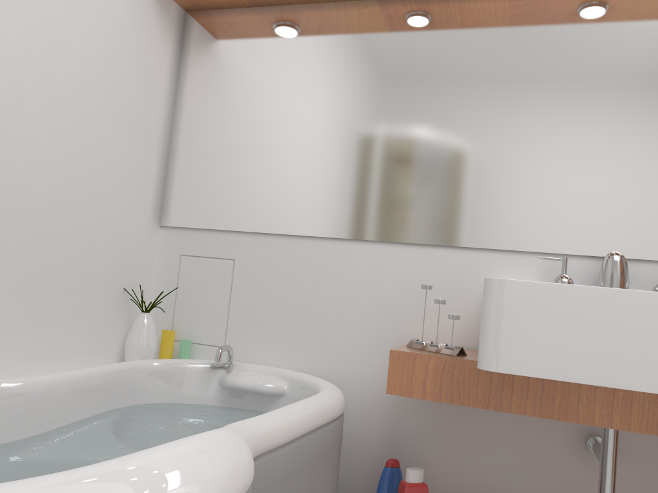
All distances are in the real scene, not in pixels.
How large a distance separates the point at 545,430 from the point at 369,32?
4.87 ft

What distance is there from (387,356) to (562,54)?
1.15 meters

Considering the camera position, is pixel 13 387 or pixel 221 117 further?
pixel 221 117

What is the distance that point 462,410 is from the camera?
6.08 ft

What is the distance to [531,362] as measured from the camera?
129 centimetres

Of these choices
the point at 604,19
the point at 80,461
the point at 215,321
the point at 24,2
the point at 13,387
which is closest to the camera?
the point at 80,461

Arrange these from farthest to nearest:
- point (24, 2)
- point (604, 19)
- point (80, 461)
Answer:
1. point (604, 19)
2. point (24, 2)
3. point (80, 461)

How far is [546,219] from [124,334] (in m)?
1.53

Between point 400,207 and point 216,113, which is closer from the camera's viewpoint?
point 400,207

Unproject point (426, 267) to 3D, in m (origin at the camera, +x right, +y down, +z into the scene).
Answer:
(0.33, 0.07, 1.93)

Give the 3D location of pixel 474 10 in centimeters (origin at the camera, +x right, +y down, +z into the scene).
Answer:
(50, -81, 197)

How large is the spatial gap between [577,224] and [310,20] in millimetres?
1215

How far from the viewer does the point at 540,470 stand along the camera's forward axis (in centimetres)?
176

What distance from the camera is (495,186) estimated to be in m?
1.89

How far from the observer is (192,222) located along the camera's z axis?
2.22 m

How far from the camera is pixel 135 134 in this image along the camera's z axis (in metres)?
2.08

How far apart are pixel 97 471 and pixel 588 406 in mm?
1233

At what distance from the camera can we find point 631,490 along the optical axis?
1684 millimetres

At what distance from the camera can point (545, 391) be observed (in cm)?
145

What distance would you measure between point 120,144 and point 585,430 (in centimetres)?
179

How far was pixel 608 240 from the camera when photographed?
5.79ft

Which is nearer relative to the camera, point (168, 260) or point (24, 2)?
point (24, 2)

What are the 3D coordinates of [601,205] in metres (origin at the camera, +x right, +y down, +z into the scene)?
(0.85, -0.13, 1.78)
